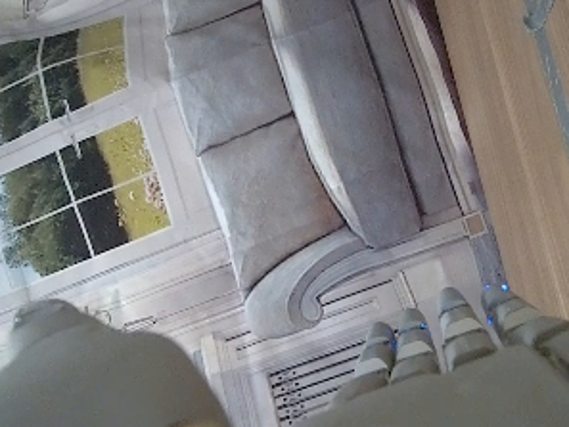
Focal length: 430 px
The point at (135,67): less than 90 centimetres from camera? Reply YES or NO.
YES

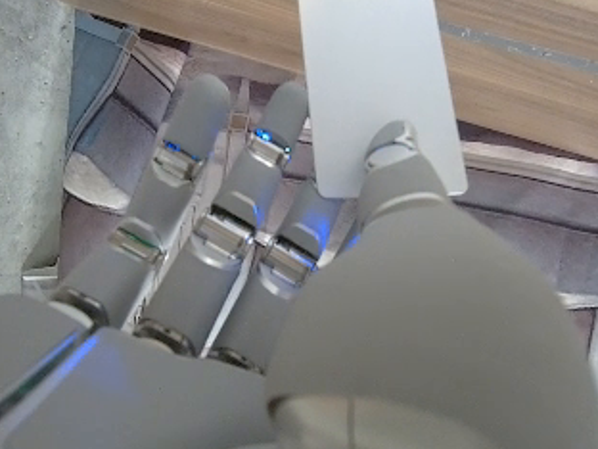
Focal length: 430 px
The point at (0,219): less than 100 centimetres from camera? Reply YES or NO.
YES

